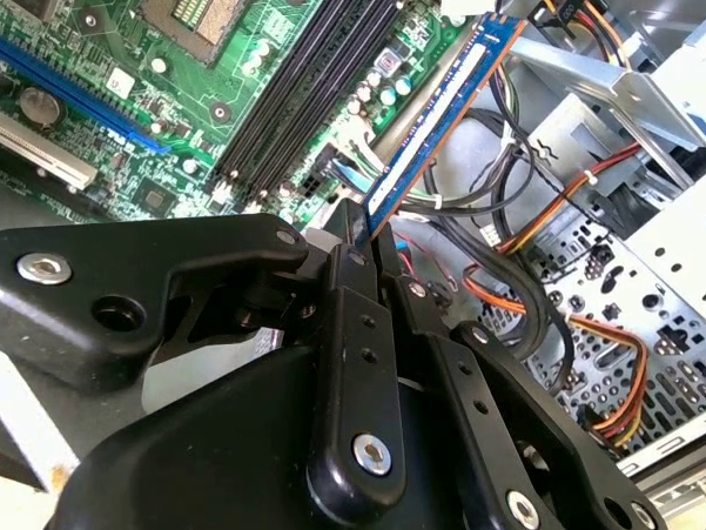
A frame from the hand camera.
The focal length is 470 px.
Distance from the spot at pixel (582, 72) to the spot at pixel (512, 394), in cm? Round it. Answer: 11 cm
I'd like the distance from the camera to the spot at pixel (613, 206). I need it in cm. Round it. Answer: 28 cm
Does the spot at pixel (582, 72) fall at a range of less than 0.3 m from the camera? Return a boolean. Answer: true
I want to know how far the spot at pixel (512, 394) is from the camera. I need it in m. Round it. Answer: 0.10 m
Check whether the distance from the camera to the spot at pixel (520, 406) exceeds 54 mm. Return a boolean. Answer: true
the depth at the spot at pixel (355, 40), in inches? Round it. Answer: 10 in
